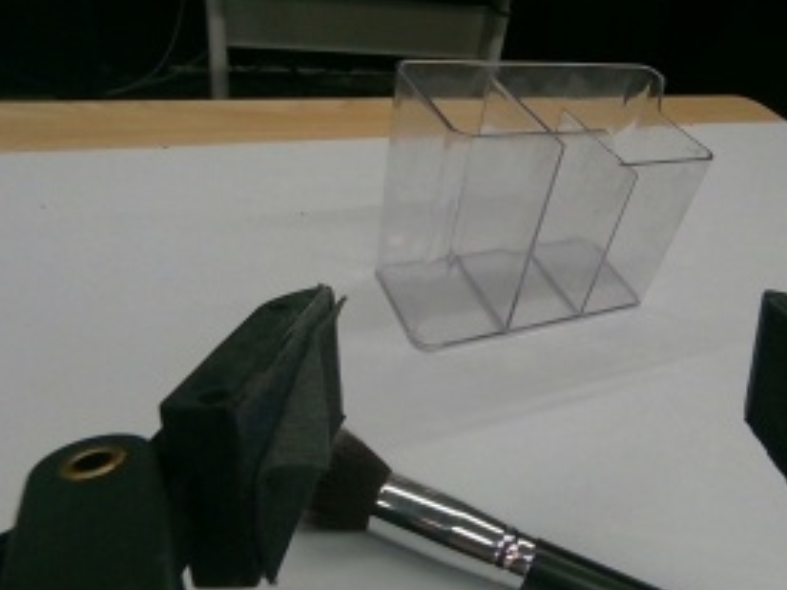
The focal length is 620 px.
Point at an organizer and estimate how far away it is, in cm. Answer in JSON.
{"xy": [545, 170], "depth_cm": 22.4}
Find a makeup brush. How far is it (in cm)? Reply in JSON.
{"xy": [367, 499], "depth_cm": 19.2}
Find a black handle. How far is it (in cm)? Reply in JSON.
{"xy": [565, 574], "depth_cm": 18.8}
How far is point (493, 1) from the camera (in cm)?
172.8
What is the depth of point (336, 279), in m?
0.29
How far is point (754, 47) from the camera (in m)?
1.16
